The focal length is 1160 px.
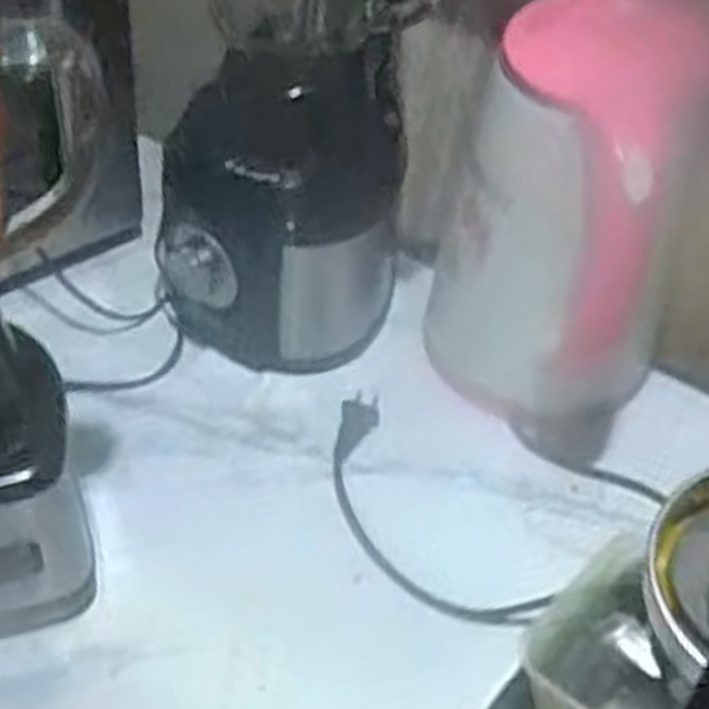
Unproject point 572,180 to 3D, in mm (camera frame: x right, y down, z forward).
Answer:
(128, -103, 716)

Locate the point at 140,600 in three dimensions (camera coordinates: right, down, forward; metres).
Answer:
(-0.133, 0.154, 0.707)

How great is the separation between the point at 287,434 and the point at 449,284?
0.158 m

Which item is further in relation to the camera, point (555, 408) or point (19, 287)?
point (19, 287)

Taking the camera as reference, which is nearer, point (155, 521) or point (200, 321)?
point (155, 521)

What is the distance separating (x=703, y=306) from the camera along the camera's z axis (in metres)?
0.873

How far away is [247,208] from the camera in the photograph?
786 millimetres

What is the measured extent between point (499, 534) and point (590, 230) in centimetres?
20.2

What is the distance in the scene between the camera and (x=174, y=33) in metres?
1.020

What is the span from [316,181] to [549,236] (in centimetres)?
15.3

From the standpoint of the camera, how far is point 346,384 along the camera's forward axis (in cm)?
85.0

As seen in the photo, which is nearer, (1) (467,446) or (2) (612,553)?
(2) (612,553)

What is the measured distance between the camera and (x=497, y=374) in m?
0.813

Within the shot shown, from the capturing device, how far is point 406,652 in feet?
2.277

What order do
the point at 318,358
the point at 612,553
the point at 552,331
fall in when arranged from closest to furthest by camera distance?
the point at 612,553
the point at 552,331
the point at 318,358

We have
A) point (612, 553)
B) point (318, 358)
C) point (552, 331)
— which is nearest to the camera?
point (612, 553)

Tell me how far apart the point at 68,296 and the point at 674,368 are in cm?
46.8

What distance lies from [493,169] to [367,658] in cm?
31.9

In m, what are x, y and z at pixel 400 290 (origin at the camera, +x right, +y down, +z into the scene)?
(0.035, -0.050, 0.932)

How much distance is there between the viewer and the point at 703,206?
2.688 ft

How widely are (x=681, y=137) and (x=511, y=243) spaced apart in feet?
0.410

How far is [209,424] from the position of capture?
82.1cm

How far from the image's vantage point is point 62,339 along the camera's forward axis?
87.1cm
